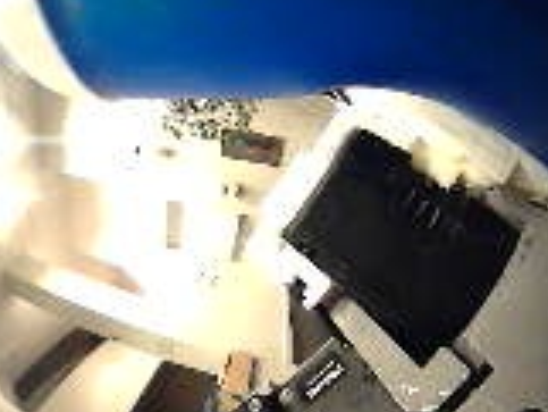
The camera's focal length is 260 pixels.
<question>How far is point (239,178) located from point (165,188) (m)?</question>
<answer>1.0</answer>
<question>Depth to point (11,352), please. In m, please.</question>
<answer>2.2</answer>
<question>Looking at this photo, is point (141,342) or point (120,243) farther from where the picture was taken?</question>
<answer>point (120,243)</answer>
<question>depth of point (165,188)
In m, please.</question>
<answer>3.1</answer>
<question>Now find how far point (11,352) is from point (229,263). In m, please.</question>
<answer>3.9</answer>
<question>I'd like the distance from the camera to point (229,263). In m, please.</question>
<answer>3.9</answer>
